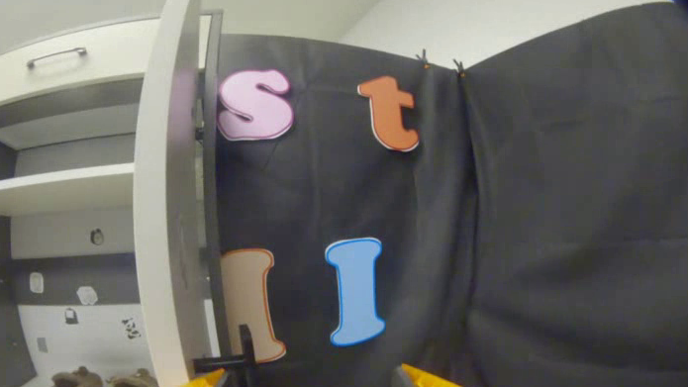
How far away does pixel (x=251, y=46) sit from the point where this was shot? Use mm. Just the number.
863
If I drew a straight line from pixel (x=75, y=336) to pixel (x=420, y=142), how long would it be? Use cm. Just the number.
108.2
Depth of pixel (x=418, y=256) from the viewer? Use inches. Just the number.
33.9
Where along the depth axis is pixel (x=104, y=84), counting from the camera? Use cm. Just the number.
35.7
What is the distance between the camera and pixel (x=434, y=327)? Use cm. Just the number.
83.2
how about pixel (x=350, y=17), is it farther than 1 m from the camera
yes
